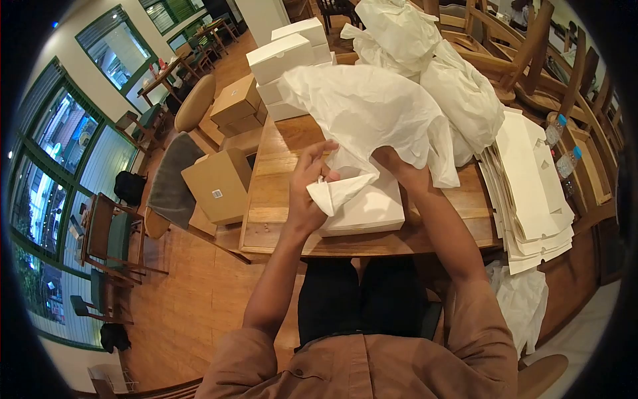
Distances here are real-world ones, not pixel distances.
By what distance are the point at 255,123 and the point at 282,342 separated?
1.264 meters

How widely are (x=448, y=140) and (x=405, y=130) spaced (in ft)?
0.242

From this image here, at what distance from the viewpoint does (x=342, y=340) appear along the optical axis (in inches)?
13.42

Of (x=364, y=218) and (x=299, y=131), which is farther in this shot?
(x=299, y=131)

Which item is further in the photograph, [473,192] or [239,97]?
[239,97]

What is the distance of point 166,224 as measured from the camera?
2.028 ft

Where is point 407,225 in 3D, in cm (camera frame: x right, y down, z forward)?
(17.8, 5.8, 38.6)

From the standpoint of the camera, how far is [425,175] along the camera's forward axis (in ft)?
0.980

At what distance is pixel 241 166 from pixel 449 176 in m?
0.652

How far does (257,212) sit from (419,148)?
37.9 centimetres

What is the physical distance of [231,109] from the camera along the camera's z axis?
897 millimetres

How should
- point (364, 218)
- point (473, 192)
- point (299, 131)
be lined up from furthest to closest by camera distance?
point (299, 131), point (473, 192), point (364, 218)

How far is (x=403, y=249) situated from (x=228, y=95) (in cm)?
109.7

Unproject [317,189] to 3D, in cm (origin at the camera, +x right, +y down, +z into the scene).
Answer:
(-0.3, -1.0, 25.6)

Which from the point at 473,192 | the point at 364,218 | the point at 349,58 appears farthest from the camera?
the point at 349,58

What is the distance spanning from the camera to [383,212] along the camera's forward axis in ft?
1.115

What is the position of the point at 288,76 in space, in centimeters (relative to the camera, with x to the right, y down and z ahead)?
(-5.4, -20.6, 30.3)

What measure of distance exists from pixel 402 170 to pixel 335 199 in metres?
0.131

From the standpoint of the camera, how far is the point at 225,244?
2.883 feet

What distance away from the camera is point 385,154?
30.7 cm

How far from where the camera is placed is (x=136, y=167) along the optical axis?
81.06 inches

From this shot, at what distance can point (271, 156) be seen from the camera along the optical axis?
1.811ft
